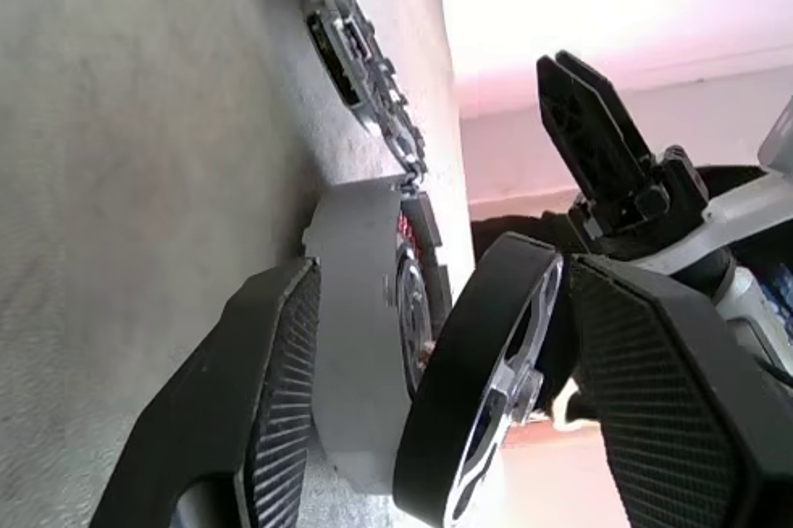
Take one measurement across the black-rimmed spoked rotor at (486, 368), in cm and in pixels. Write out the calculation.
Real size ≈ 8.0 cm
Edges: (424, 522), (539, 242)
Size in pixels = √((539 − 424)² + (522 − 242)²) = 303 px
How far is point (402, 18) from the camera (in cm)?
36.8
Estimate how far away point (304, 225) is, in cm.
18.6
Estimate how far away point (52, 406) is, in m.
0.085
